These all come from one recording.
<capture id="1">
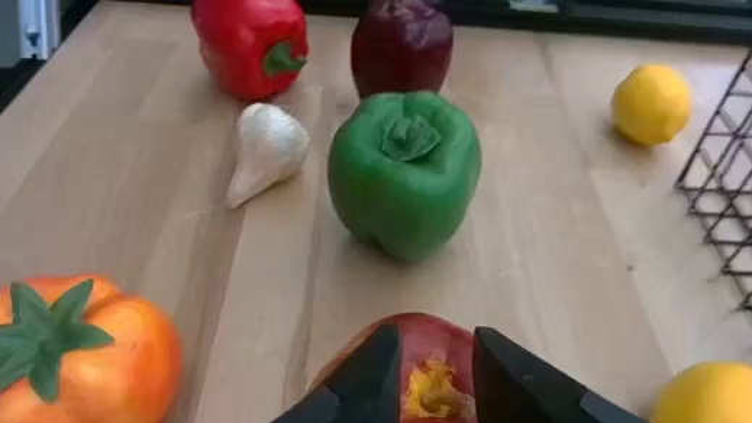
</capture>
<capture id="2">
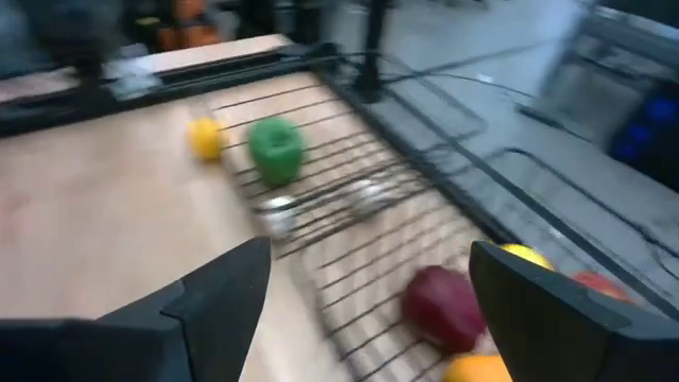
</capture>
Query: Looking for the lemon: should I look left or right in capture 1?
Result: right
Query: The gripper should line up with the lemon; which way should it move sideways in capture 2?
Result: left
